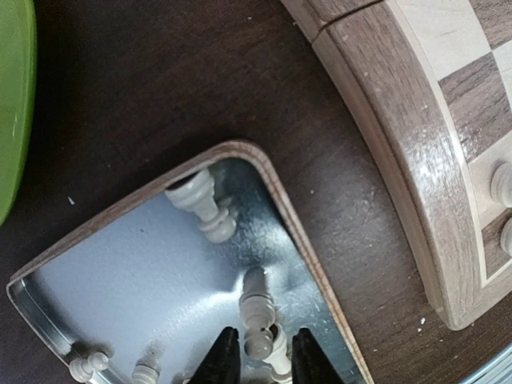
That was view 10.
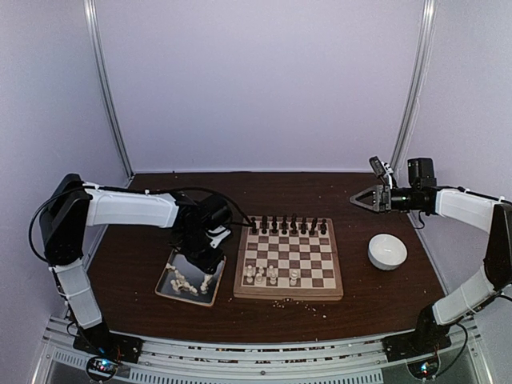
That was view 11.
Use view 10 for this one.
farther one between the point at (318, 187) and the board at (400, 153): the point at (318, 187)
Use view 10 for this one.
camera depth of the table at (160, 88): 8.9 centimetres
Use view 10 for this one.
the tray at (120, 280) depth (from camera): 11.2 centimetres
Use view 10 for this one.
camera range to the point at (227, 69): 8.8 centimetres
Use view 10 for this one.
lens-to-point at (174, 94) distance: 9.0 centimetres
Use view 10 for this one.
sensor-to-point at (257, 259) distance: 10.8 centimetres
